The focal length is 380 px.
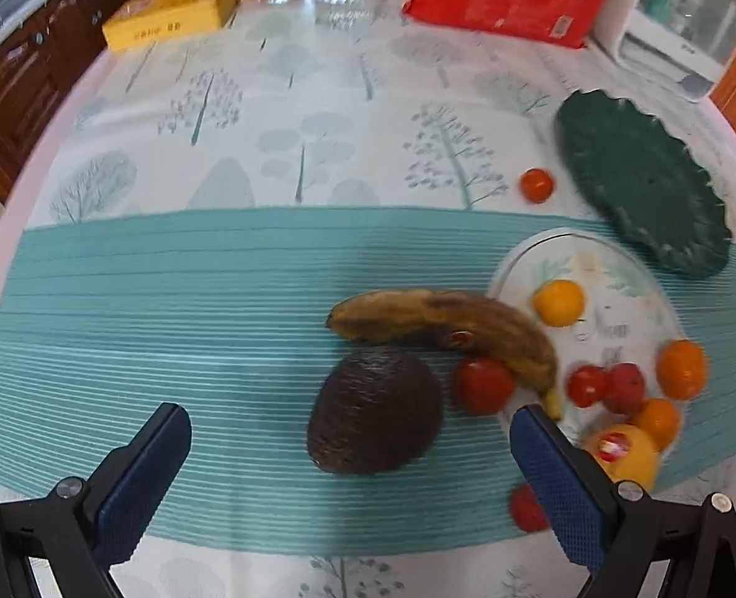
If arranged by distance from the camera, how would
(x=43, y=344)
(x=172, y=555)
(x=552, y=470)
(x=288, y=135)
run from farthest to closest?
(x=288, y=135) > (x=43, y=344) > (x=172, y=555) > (x=552, y=470)

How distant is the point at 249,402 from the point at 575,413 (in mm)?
207

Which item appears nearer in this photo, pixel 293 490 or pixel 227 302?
pixel 293 490

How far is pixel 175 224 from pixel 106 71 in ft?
1.09

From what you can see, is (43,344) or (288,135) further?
(288,135)

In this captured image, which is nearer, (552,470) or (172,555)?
(552,470)

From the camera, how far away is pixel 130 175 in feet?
0.90

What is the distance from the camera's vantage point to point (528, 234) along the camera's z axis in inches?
10.65

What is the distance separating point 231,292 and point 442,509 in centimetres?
18.6

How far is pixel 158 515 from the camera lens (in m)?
0.17

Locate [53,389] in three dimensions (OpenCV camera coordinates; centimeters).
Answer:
(-22.1, 6.5, 19.6)

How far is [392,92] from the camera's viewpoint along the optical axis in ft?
1.08

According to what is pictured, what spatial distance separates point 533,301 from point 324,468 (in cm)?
17.5

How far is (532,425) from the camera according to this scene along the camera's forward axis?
0.326ft

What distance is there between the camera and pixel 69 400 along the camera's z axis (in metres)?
0.20

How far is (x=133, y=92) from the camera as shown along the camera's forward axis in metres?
0.33

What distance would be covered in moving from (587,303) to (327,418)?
20.6 centimetres

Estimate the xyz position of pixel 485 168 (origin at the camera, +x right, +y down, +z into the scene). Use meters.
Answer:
(0.099, -0.108, 0.295)

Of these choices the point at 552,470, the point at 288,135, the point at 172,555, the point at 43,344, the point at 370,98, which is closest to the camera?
the point at 552,470

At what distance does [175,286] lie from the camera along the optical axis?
0.23m

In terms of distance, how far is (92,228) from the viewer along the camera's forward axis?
0.820 ft

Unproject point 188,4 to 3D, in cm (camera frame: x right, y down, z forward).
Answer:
(-22.5, -38.5, 34.3)

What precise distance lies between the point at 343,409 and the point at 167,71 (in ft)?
1.39
